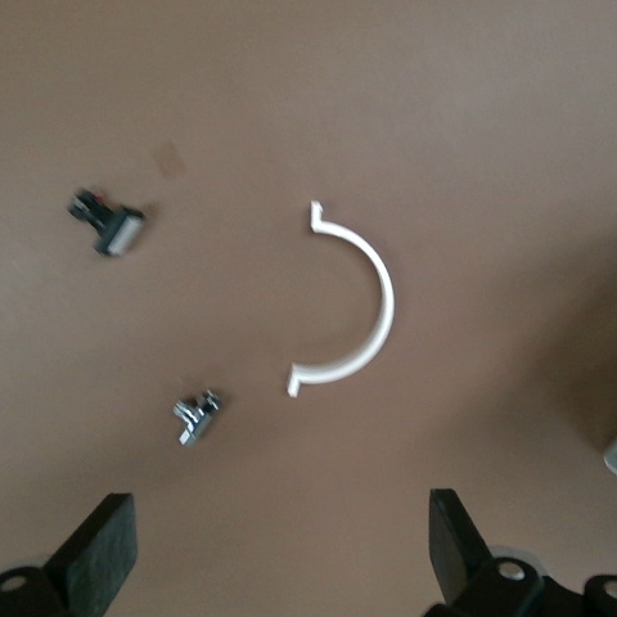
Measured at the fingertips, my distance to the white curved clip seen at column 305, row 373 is 0.349m.
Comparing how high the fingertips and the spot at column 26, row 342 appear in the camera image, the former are lower.
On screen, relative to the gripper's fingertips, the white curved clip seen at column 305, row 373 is higher.
